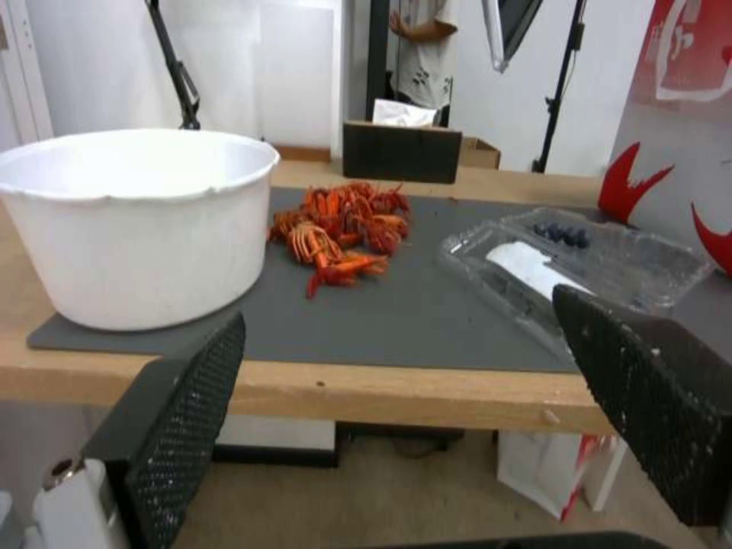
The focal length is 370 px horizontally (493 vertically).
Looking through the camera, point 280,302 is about 34.8 centimeters away.
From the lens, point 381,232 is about 44.7 centimeters away.
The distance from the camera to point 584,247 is 45.8 centimeters.
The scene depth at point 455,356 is 30.2 centimeters.
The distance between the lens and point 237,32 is 77.8 centimeters.
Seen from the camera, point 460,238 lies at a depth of 45.4 centimeters.
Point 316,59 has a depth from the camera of 77.0 centimeters.
